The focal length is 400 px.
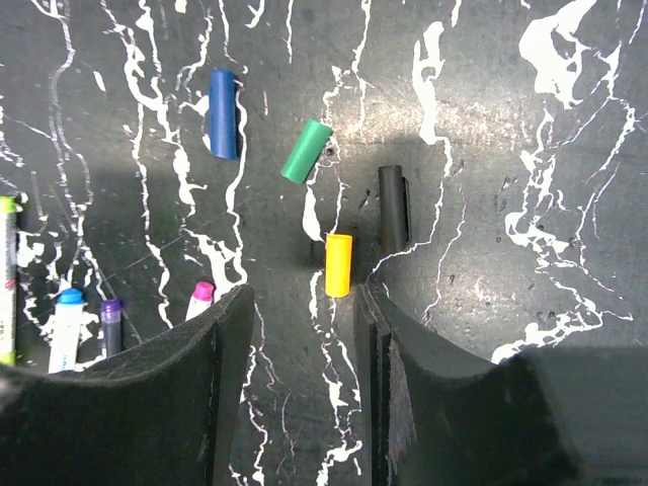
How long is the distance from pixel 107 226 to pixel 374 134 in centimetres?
15.7

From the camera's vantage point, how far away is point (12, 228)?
232 millimetres

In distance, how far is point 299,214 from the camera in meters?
0.20

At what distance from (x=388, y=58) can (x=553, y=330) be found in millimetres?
153

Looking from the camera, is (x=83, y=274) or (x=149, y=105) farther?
(x=83, y=274)

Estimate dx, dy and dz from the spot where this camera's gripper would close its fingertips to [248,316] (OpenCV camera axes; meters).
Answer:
(-0.020, 0.009, -0.005)

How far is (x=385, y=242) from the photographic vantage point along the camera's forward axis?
0.19 metres

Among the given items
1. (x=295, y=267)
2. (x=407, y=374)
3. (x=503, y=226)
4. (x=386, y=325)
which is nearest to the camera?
(x=407, y=374)

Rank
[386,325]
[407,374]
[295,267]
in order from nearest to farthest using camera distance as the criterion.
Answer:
[407,374] < [386,325] < [295,267]

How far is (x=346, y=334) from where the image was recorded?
0.704ft

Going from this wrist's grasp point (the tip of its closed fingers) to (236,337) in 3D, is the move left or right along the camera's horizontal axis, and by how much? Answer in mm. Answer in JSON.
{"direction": "left", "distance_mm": 19}

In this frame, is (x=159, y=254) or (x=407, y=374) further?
(x=159, y=254)

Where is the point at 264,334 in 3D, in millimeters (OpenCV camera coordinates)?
(-34, 49, 223)

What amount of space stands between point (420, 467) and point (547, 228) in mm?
152

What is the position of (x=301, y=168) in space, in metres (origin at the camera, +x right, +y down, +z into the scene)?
(-0.011, -0.037, 0.190)

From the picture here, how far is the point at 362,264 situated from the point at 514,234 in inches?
2.92

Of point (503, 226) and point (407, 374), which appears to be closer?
point (407, 374)

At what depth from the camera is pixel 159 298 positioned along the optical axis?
23.0cm

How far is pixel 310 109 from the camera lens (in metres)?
0.19

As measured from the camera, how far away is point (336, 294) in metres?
0.20

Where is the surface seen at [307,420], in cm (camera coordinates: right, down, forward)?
(-1.0, 10.1, 23.0)

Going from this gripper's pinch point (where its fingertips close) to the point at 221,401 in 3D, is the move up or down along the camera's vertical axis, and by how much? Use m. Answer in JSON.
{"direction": "down", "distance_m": 0.023}

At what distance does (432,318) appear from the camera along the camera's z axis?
204 millimetres

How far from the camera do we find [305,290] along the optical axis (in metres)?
0.21

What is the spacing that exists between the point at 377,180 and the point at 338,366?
0.337 feet

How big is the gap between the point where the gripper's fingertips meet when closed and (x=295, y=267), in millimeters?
63

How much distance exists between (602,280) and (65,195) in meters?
0.29
